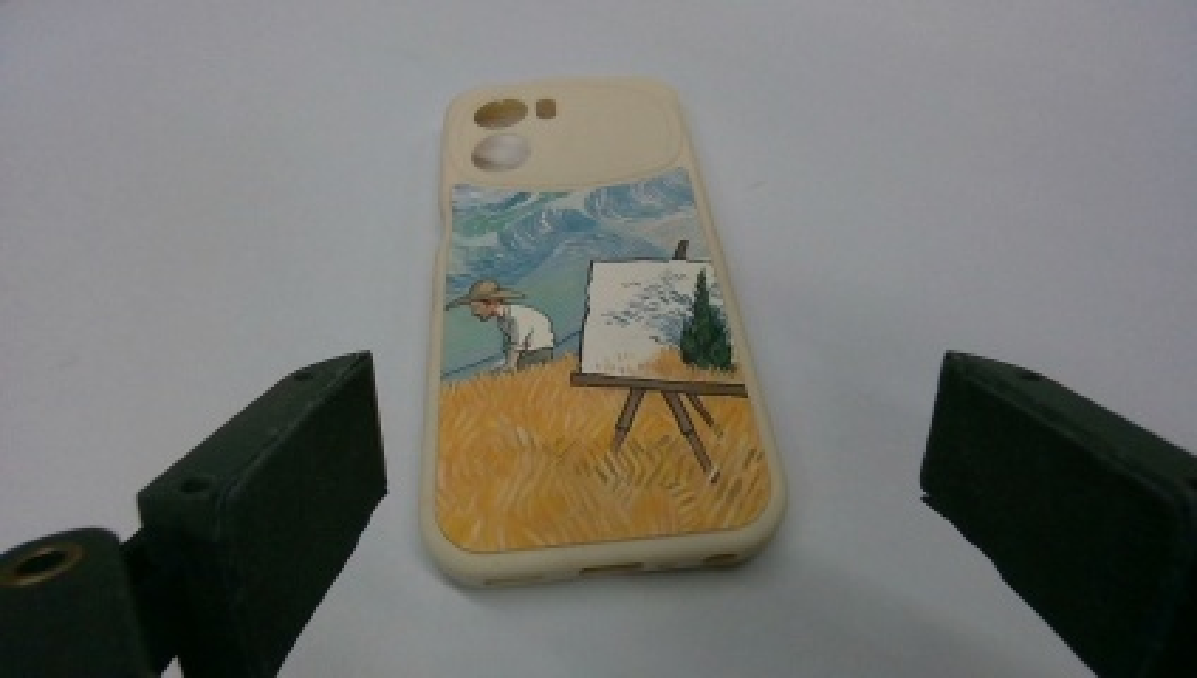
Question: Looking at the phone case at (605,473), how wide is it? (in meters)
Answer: Probably around 0.079 m.

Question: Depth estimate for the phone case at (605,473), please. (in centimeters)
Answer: It's roughly 13.5 cm from the lens.

